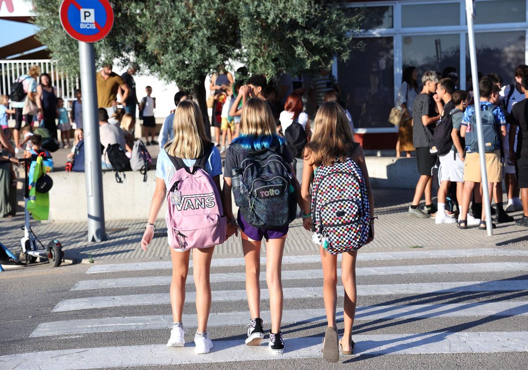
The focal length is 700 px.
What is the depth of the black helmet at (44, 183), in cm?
858.6
